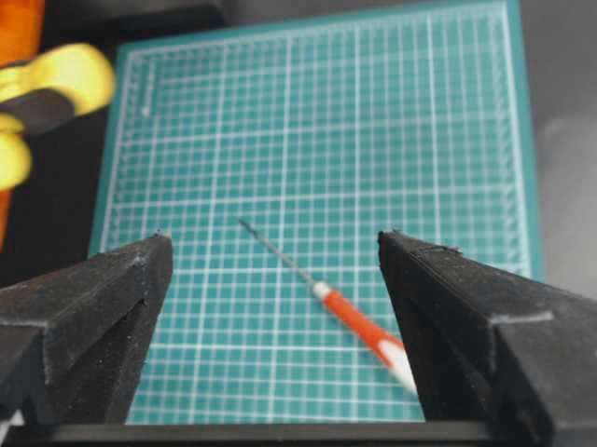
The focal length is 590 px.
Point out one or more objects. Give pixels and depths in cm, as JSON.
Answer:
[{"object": "screwdriver", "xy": [360, 322], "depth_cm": 35.1}]

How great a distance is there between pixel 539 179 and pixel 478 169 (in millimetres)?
37

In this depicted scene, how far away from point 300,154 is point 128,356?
0.989 ft

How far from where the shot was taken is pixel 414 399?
1.135 ft

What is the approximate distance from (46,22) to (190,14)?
11.7 centimetres

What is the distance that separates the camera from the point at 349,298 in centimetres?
37.3

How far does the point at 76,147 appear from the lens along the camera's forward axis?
463 mm

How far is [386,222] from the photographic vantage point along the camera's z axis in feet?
1.259

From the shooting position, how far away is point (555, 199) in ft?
1.194

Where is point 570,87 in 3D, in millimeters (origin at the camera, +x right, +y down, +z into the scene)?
(183, -86, 382)

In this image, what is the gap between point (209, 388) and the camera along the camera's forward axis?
0.374 metres

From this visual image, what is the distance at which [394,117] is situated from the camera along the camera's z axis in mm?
407

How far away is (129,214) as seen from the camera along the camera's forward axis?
43.2 cm

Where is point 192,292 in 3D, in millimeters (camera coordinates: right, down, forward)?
(-64, 49, 399)

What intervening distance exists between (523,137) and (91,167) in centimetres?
31.1
